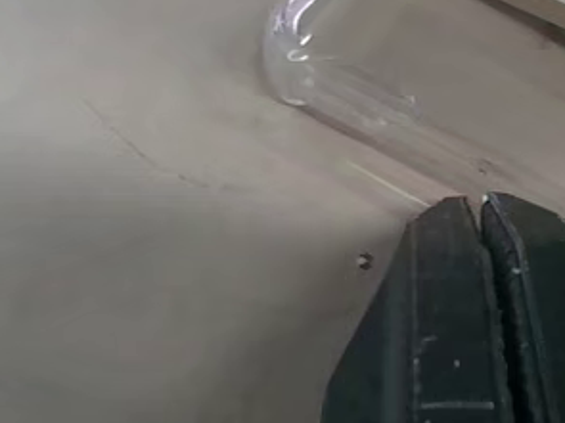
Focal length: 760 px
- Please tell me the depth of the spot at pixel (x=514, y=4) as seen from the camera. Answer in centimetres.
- Depth: 12.0 cm.
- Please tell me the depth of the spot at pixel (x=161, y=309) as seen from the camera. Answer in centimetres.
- Depth: 9.9 cm.
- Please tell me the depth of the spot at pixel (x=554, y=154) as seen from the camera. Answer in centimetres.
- Depth: 10.9 cm.
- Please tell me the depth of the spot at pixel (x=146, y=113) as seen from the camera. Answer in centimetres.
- Depth: 11.4 cm.
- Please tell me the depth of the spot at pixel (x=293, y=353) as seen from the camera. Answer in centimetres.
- Depth: 9.5 cm.
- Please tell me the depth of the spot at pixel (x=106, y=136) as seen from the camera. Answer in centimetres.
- Depth: 11.2 cm.
